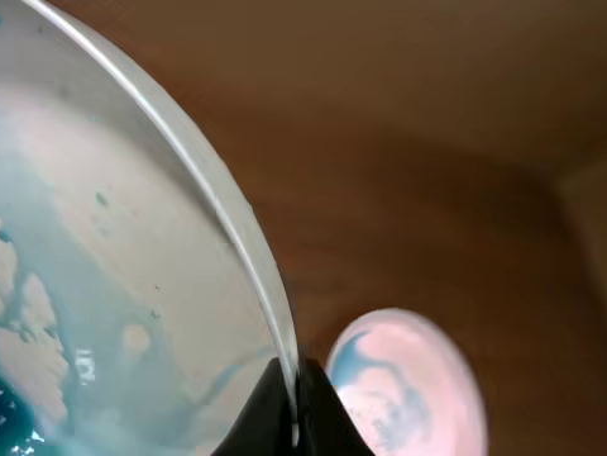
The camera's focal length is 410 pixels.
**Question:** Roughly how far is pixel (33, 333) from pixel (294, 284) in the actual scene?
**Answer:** 27.2 cm

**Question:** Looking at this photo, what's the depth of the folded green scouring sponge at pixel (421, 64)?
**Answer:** This photo doesn't show any folded green scouring sponge.

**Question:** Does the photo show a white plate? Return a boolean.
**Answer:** True

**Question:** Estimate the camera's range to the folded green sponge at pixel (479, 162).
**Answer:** I can't see the folded green sponge here.

